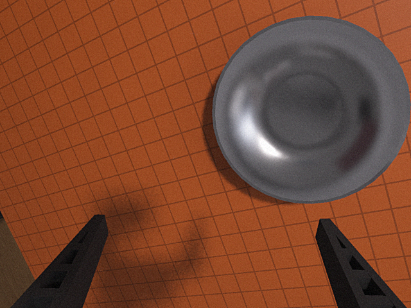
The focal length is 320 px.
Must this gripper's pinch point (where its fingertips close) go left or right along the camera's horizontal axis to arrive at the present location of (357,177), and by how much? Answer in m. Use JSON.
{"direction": "right", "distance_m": 0.139}

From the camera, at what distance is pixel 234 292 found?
42.6 centimetres

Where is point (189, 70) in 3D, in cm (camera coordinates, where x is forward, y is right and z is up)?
(35.8, -1.7, 9.3)

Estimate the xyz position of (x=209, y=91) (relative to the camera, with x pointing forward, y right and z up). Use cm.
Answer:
(35.7, 0.5, 6.9)

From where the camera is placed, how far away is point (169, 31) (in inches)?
13.88

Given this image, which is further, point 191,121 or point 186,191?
point 186,191

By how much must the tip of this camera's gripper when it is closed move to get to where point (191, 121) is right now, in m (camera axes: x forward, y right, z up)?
(0.238, -0.019, 0.069)

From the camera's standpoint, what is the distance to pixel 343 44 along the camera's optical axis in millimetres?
282

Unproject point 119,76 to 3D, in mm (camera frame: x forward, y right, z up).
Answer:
(390, -104, 93)

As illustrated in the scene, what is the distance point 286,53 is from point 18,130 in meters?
0.391

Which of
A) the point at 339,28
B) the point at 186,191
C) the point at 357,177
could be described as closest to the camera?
the point at 339,28

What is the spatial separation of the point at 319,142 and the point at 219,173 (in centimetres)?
11.7

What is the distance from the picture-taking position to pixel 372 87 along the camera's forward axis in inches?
11.39

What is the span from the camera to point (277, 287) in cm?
40.2

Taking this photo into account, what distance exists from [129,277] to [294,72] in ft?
1.221

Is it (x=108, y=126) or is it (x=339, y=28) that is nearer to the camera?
(x=339, y=28)

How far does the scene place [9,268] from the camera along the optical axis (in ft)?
6.204

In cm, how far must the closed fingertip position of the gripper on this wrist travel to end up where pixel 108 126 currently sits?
31.4

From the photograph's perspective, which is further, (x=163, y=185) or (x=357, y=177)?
(x=163, y=185)

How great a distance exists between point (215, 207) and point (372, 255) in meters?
0.180

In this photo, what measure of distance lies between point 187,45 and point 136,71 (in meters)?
0.070

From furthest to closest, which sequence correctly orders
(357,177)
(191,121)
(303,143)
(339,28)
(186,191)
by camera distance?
(186,191), (191,121), (303,143), (357,177), (339,28)

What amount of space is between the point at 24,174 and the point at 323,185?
430mm

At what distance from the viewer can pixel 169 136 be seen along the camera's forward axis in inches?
15.39

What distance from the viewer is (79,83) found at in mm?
412

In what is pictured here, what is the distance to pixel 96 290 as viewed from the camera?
0.517 metres
